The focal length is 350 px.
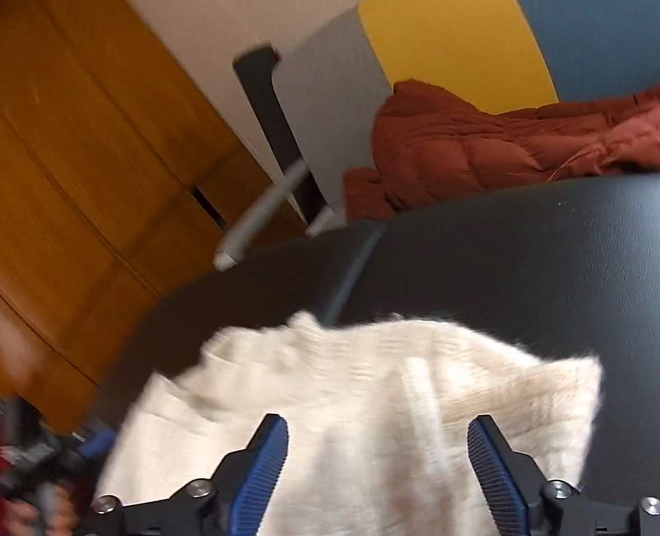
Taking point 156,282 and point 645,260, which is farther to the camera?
point 156,282

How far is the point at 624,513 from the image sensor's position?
0.145 feet

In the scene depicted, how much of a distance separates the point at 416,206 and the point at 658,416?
18.74 inches

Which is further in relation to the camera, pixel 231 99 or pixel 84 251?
pixel 231 99

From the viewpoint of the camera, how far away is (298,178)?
1.078 m

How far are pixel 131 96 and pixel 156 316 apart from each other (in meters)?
1.001

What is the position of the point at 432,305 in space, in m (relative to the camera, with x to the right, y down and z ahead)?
(0.076, 0.027, 0.251)

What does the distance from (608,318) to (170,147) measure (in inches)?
59.86

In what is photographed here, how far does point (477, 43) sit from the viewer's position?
60.1cm

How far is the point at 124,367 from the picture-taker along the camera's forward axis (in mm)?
706

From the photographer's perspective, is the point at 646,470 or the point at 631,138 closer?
the point at 646,470

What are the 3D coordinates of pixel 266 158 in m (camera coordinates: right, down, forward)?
(-0.311, -0.531, 1.593)

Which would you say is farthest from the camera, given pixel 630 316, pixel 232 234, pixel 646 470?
pixel 232 234

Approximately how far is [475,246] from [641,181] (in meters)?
0.173

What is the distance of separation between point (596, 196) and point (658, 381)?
7.12 inches

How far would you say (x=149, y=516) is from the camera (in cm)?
6.2

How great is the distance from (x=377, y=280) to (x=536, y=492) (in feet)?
0.862

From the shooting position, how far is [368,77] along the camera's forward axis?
2.675 feet

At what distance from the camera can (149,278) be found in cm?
117.5

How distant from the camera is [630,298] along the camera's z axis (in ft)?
0.489

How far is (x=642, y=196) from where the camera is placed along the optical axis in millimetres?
192

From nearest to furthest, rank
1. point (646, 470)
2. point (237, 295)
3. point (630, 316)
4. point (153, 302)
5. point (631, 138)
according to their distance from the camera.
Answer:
point (646, 470) < point (630, 316) < point (631, 138) < point (237, 295) < point (153, 302)

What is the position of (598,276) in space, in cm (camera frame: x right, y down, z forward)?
(17.2, -0.2, 17.6)
